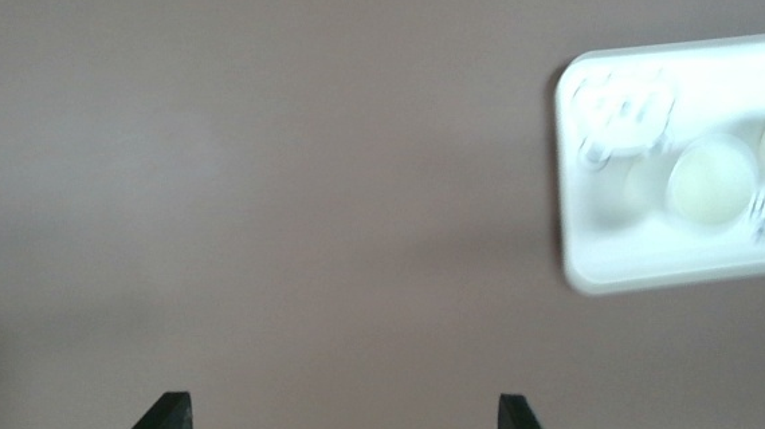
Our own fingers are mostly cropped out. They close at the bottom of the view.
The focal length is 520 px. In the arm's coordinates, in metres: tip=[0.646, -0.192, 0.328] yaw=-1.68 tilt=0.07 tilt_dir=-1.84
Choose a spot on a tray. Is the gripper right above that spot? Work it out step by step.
Tray: pixel (588, 260)
Where the gripper would land: (341, 257)
Offset right in the image ≈ 0.239 m
Offset up in the image ≈ -0.010 m
Image right, in the arm's axes = (cos(yaw), sin(yaw)) = (cos(-1.68), sin(-1.68)) = (-0.109, -0.994)
Image up, in the arm's axes = (-sin(yaw), cos(yaw)) = (0.994, -0.109)
Move = offset right × image right + offset up × image up = 0.239 × (-0.109, -0.994) + (-0.010) × (0.994, -0.109) = (-0.036, -0.236) m
Target = tip + move = (0.646, -0.192) + (-0.036, -0.236) = (0.610, -0.428) m
Length of the move = √((-0.036)² + (-0.236)²) = 0.239 m
Lined up (within 0.02 m)? 0.239 ≥ 0.02, so no
